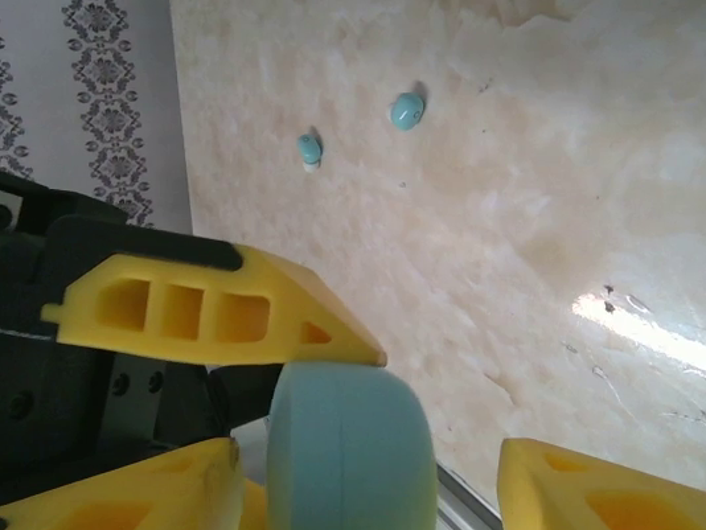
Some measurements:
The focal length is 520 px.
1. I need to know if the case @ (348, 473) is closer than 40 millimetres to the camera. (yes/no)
No
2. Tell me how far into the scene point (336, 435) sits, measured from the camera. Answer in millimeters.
85 millimetres
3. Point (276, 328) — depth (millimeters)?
107 millimetres
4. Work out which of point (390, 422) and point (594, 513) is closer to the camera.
Point (594, 513)
